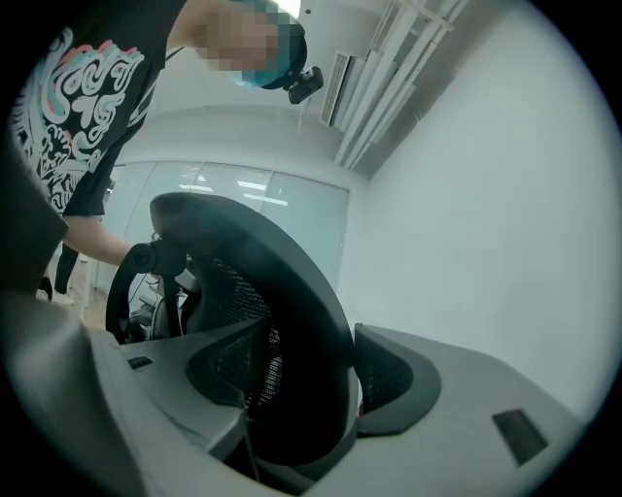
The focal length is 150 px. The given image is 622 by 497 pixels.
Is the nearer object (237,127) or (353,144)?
(353,144)

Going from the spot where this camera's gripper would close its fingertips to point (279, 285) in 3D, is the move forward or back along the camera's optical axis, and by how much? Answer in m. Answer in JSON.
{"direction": "back", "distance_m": 0.019}

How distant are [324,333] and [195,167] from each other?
2499 mm

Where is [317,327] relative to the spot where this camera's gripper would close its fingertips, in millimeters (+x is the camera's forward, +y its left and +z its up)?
(-20, -11, 1)

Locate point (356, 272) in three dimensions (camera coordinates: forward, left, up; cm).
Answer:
(171.2, -54.1, -32.4)

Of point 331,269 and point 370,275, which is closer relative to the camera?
point 370,275

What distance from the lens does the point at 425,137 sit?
2.777 feet

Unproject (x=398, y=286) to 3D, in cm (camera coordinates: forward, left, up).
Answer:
(100.3, -66.9, -31.7)

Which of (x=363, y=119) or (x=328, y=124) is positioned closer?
(x=363, y=119)

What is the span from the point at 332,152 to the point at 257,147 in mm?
1057

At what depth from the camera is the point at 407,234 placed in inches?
40.07

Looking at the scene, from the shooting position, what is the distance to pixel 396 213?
120.6 cm

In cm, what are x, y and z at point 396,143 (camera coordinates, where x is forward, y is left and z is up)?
(130.3, -94.3, 114.4)

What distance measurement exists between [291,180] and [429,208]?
59.19 inches

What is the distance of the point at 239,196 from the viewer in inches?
64.10

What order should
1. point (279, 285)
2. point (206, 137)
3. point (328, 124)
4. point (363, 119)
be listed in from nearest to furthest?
point (279, 285), point (363, 119), point (328, 124), point (206, 137)

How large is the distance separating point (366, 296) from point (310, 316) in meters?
1.529

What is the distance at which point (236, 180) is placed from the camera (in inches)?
64.80

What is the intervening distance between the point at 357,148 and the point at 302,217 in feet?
3.451

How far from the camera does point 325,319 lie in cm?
8.5

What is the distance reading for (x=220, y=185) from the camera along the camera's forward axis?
1.609 meters

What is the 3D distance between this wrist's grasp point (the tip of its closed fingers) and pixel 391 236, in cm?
134.8

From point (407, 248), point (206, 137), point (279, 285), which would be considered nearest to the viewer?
point (279, 285)

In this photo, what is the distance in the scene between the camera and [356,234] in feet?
5.806

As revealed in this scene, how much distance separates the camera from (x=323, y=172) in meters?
1.801

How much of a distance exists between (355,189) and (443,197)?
1.239 metres

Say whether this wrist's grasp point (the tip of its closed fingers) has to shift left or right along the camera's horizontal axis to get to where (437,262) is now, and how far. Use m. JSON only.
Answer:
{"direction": "right", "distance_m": 0.749}
